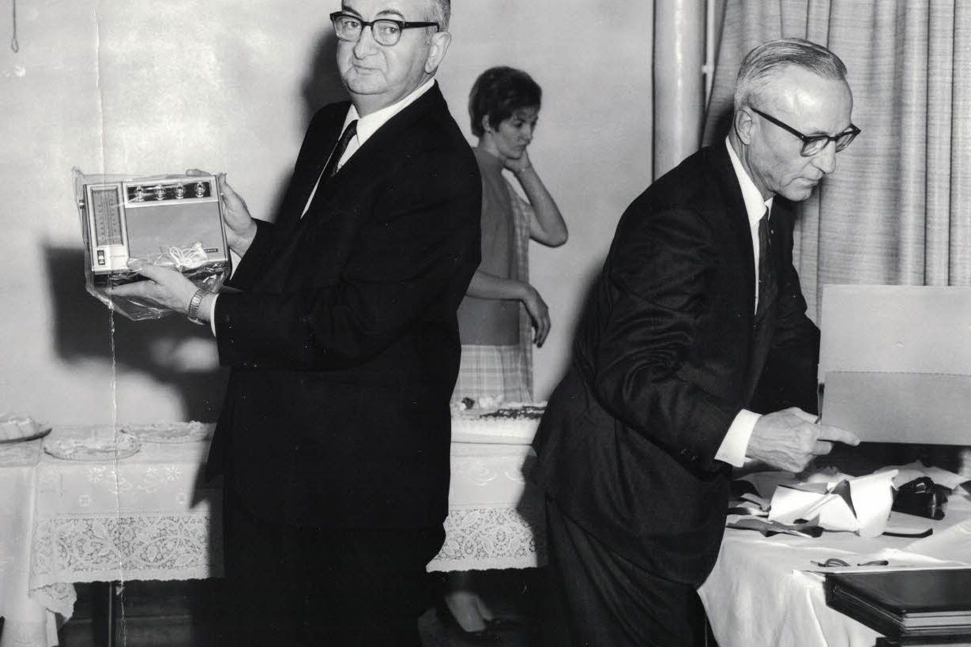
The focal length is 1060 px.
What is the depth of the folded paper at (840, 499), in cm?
188.7
